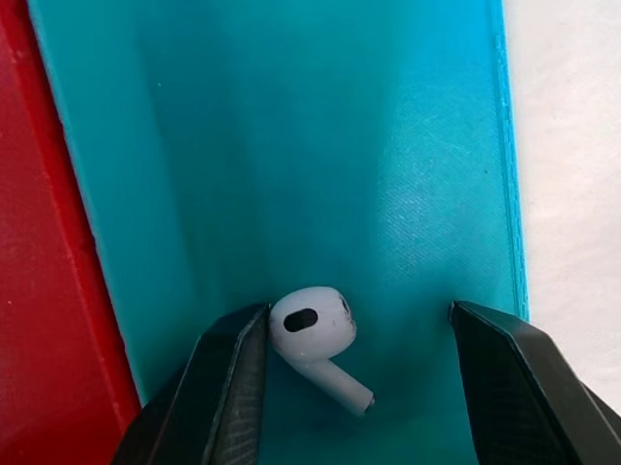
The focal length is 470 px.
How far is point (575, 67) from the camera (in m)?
0.10
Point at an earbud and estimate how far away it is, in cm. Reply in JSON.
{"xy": [313, 328], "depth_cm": 9.4}
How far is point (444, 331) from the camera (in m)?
0.10
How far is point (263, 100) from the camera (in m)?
0.09
